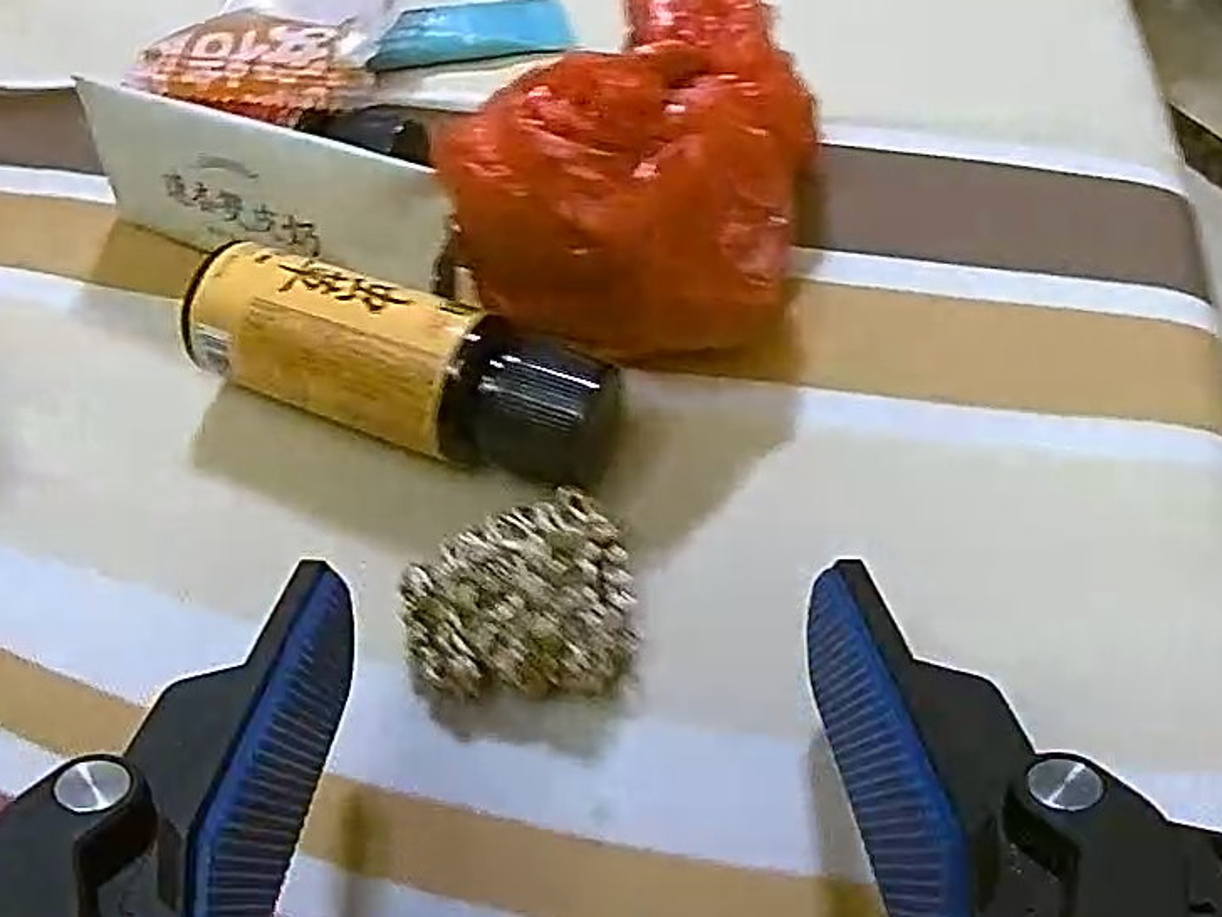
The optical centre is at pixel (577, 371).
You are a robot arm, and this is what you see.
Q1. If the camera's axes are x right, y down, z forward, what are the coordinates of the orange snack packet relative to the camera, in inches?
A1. (-2.6, -2.1, 7.5)

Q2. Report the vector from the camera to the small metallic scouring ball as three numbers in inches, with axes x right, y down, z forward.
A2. (-0.3, 1.4, 5.1)

